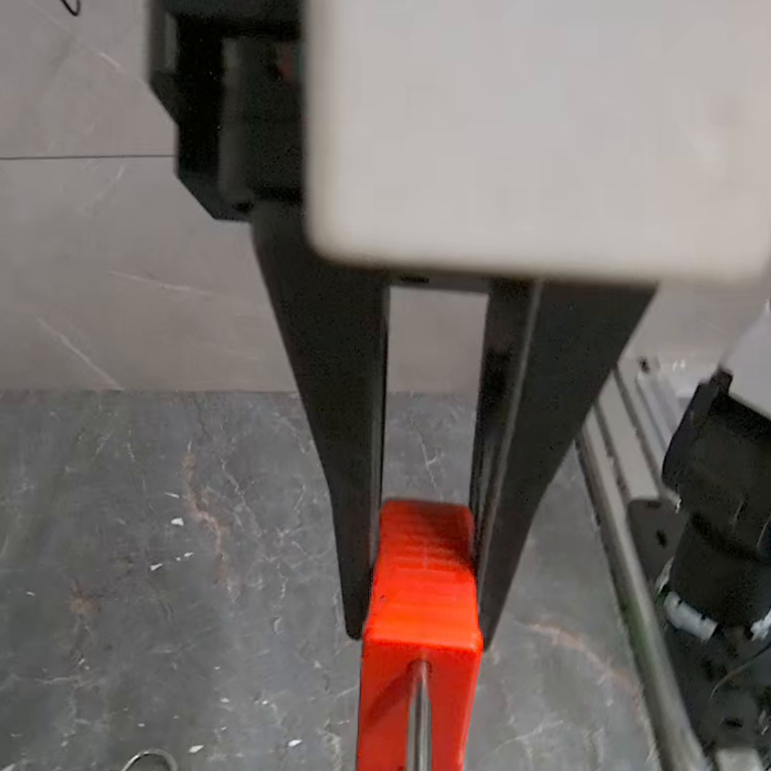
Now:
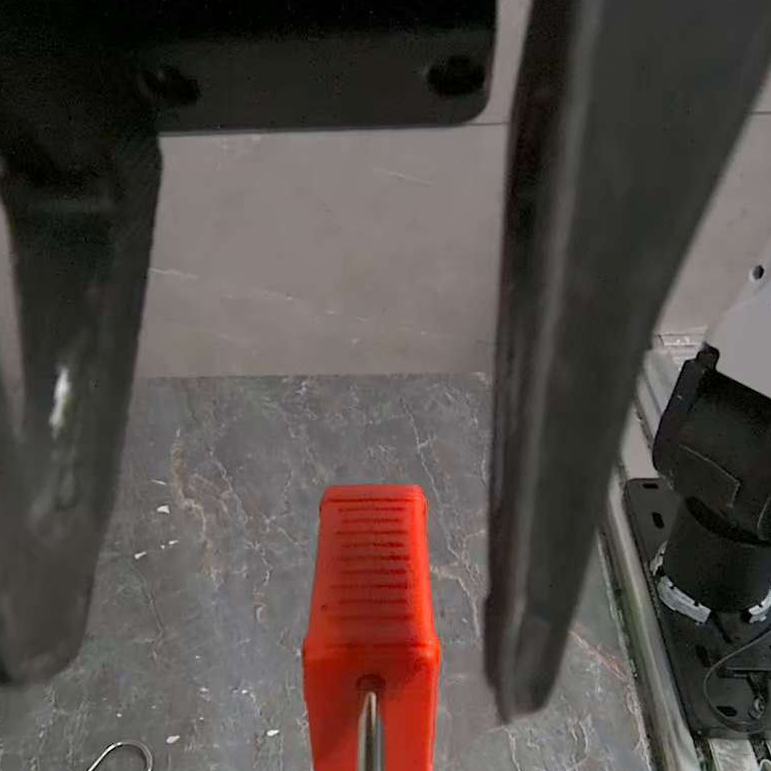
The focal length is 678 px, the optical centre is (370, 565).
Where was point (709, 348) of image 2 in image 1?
[723, 372]
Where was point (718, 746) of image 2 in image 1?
[725, 756]
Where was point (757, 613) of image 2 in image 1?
[759, 630]
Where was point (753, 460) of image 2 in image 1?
[757, 481]
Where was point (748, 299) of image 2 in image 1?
[762, 327]
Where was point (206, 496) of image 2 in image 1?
[219, 509]
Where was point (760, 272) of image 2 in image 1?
out of view
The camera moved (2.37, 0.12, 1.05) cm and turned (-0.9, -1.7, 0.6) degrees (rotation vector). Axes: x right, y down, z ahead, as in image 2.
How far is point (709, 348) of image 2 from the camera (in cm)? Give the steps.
Match in image 1: (723, 372)
Lens distortion: small, but non-square pixels can throw off triangulation
Depth: about 32.4 cm
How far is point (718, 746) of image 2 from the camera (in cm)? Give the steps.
Match in image 1: (725, 756)
Lens distortion: small, but non-square pixels can throw off triangulation
Depth: about 36.0 cm
